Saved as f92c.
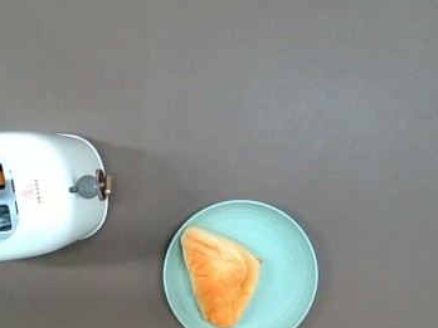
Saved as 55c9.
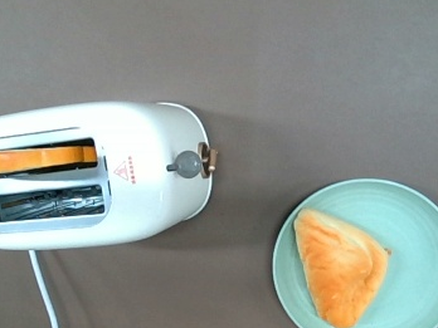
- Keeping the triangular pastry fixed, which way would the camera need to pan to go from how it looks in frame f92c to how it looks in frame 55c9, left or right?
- Left
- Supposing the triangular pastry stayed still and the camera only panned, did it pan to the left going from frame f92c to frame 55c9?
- Yes
